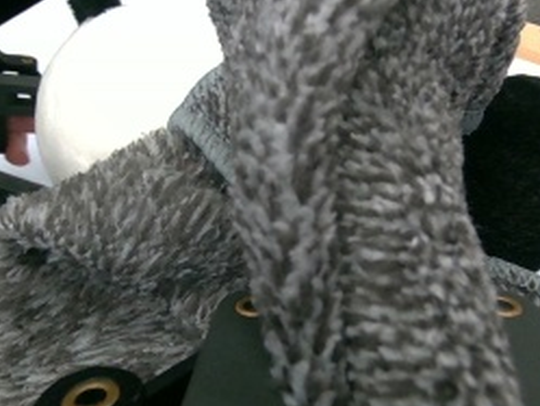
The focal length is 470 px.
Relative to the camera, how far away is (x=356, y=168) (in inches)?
2.55

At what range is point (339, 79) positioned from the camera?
0.205 ft

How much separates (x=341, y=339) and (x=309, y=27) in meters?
0.041

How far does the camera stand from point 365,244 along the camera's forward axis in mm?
62

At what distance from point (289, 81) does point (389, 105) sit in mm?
15

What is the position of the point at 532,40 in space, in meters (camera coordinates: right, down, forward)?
(0.210, -0.130, 0.359)

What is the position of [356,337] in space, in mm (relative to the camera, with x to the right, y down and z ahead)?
(11, 18, 60)

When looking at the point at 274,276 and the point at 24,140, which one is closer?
the point at 274,276

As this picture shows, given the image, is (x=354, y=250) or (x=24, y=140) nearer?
(x=354, y=250)

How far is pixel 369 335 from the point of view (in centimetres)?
6.0

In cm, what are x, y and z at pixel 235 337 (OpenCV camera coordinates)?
(-0.5, 2.2, 7.7)

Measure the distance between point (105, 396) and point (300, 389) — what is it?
1.16 inches

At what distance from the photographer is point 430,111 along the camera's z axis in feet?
0.225

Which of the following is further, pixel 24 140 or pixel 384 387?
pixel 24 140

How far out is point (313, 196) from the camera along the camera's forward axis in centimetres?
6.2

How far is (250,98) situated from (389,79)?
20 mm

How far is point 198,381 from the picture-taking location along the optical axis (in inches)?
2.66

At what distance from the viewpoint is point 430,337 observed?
0.058 metres

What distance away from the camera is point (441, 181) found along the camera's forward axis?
6.6 centimetres
